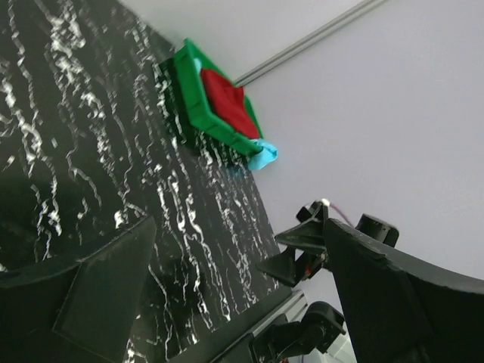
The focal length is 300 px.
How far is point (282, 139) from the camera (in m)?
0.989
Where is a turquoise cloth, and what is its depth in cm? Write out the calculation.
Location: (268, 155)
Edge pixels: (261, 169), (266, 140)
Size in pixels = √((266 − 261)² + (169 − 140)²) = 29 px
True size ≈ 9.1 cm
Distance from the camera = focal length × true size ÷ size in pixels = 300 × 9.1 ÷ 29 = 94.1 cm
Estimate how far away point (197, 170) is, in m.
0.641
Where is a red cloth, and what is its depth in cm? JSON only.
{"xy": [225, 97], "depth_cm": 84.0}
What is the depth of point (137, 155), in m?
0.487
